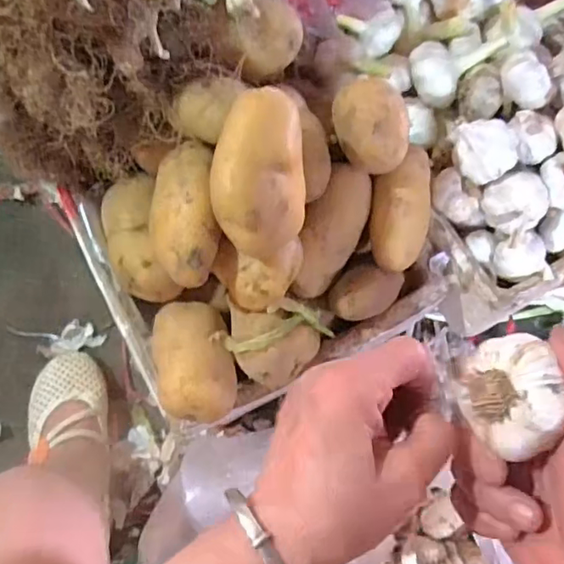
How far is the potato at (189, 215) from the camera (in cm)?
45.3
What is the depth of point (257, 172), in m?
0.40
